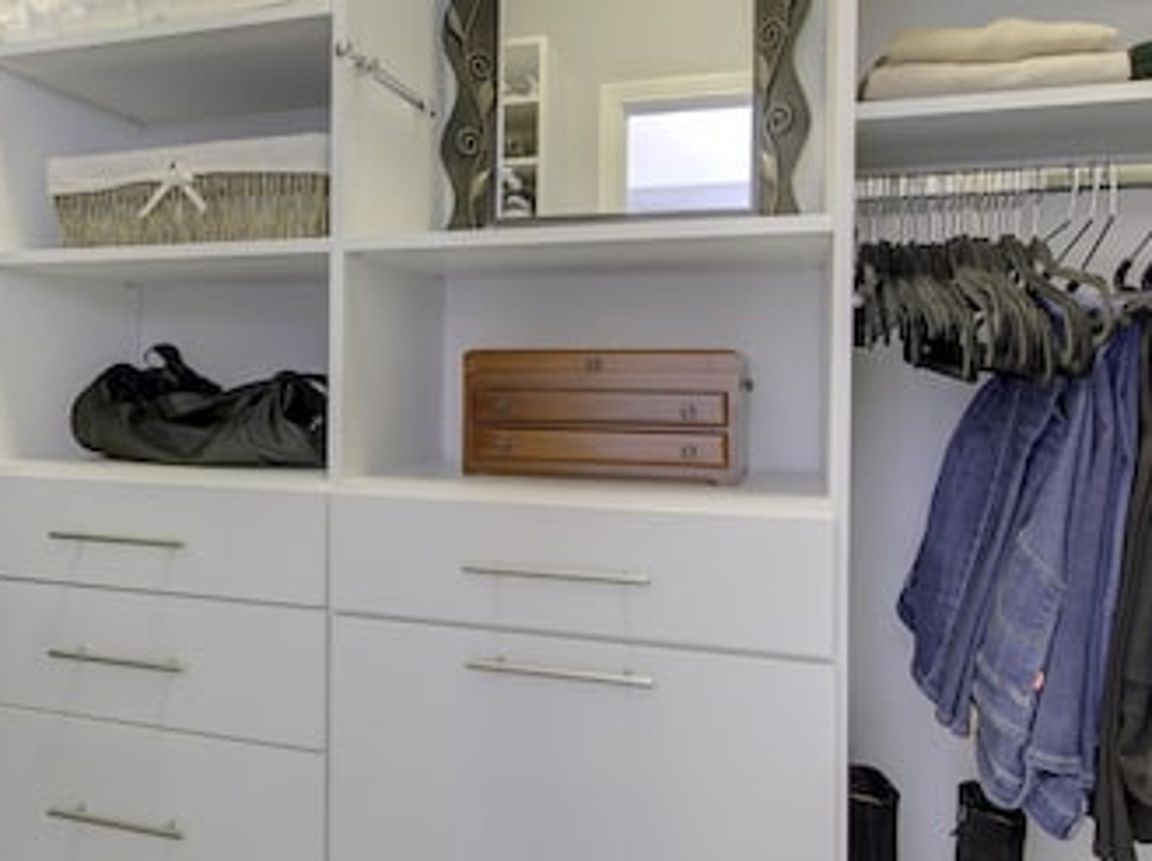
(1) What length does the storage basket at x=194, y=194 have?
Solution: 39 cm
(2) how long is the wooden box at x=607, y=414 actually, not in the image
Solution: 37 cm
